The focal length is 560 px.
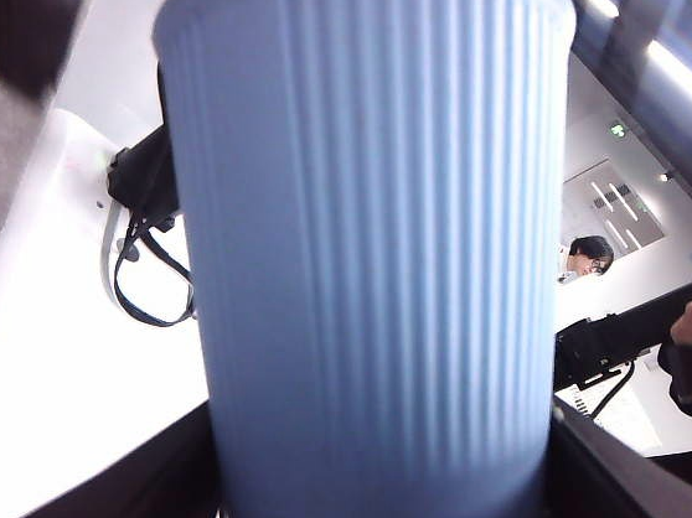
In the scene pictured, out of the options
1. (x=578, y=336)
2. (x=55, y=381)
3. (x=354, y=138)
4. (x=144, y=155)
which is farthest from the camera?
(x=578, y=336)

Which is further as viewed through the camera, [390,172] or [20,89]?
[20,89]

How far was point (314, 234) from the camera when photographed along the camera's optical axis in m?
0.074

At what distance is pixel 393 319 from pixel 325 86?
3.1 centimetres

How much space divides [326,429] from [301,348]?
12 mm

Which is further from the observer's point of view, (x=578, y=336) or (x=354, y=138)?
(x=578, y=336)

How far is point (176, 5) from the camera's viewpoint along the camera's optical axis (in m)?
0.078

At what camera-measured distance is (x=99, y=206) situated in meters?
0.428

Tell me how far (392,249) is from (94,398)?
0.311 m

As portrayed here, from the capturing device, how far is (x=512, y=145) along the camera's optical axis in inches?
2.94

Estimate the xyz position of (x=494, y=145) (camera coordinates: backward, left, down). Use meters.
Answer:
(-0.073, -0.019, -0.015)

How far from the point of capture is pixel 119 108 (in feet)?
1.718

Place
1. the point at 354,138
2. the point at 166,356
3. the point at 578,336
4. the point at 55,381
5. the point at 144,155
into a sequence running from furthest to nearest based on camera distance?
the point at 578,336
the point at 144,155
the point at 166,356
the point at 55,381
the point at 354,138

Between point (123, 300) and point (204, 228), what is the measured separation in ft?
1.107

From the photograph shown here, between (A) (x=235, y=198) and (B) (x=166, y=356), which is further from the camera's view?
(B) (x=166, y=356)

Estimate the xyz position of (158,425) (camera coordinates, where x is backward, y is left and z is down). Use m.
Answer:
(-0.362, 0.118, 0.105)

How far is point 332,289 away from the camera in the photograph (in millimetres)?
75

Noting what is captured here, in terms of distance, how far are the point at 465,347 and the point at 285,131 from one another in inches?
1.48

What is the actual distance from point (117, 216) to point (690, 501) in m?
0.429

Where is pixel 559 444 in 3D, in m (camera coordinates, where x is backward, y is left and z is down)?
(-0.100, -0.039, 0.034)

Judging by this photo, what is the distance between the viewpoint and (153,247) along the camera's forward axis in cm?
45.2

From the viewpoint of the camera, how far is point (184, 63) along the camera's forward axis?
0.079 m

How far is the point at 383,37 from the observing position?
6.9 cm
